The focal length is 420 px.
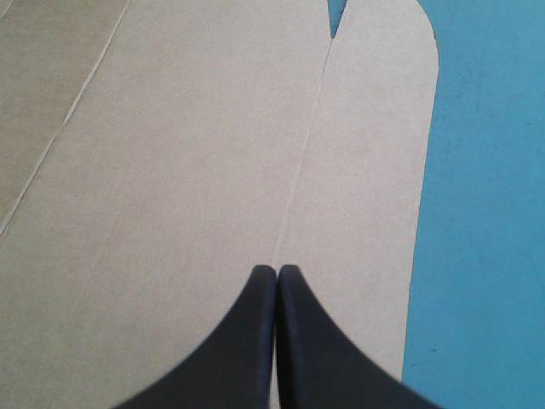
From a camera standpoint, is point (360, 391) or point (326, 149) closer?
point (360, 391)

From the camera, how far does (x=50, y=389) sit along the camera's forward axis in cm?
26.2

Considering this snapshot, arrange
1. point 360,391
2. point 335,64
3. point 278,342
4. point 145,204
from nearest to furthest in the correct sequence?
1. point 360,391
2. point 278,342
3. point 145,204
4. point 335,64

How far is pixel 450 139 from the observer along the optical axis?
0.36 metres

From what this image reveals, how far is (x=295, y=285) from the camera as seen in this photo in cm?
10.4

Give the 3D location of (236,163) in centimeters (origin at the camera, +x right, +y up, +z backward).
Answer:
(-2.8, 1.7, -33.2)

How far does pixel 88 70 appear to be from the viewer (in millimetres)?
349

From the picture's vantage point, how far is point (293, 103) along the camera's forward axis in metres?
0.36

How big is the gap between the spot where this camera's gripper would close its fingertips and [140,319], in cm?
19.1

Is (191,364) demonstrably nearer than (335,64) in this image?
Yes

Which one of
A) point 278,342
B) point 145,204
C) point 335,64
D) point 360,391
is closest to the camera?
point 360,391

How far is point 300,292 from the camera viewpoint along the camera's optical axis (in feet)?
0.33

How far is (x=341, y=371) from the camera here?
7.0cm

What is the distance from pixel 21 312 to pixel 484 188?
0.35 meters

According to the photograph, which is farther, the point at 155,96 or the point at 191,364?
the point at 155,96

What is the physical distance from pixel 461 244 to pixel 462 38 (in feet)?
0.67

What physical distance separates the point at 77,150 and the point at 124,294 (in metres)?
0.12

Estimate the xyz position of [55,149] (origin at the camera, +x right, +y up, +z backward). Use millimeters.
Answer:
(-162, 26, -319)

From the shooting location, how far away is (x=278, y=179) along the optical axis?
0.33 metres

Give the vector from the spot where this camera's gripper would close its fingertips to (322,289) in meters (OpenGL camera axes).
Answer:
(0.035, -0.043, -0.180)

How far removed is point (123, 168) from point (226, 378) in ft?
0.91

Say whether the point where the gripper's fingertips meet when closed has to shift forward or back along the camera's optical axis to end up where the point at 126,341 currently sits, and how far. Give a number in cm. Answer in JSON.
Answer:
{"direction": "forward", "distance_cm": 15.4}

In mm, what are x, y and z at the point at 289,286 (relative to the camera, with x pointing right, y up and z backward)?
(5, -25, -103)

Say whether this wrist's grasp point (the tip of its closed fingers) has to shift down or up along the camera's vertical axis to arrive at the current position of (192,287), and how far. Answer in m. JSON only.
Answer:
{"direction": "down", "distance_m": 0.039}

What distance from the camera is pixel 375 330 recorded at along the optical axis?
0.976ft

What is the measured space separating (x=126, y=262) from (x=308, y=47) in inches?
9.47
